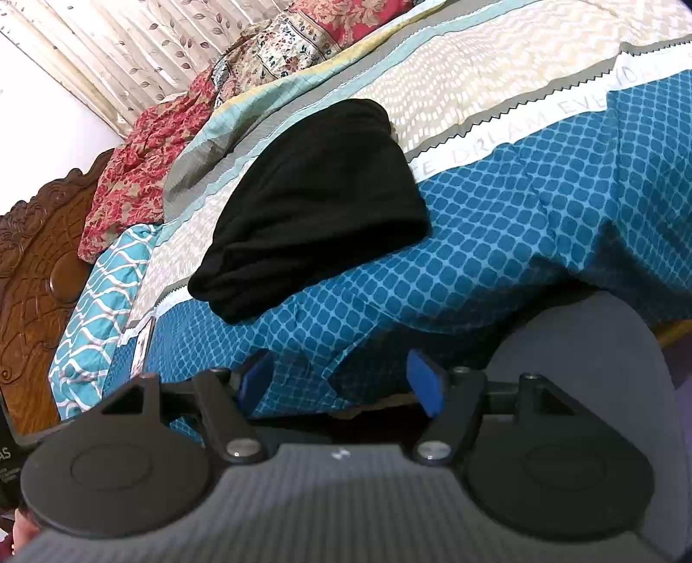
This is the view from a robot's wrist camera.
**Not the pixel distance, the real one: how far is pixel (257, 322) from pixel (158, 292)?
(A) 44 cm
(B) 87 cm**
A

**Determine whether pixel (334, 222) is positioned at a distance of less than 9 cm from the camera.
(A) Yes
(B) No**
B

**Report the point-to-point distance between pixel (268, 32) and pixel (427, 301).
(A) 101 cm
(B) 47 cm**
A

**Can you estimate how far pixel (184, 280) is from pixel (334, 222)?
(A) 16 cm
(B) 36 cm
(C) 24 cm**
B

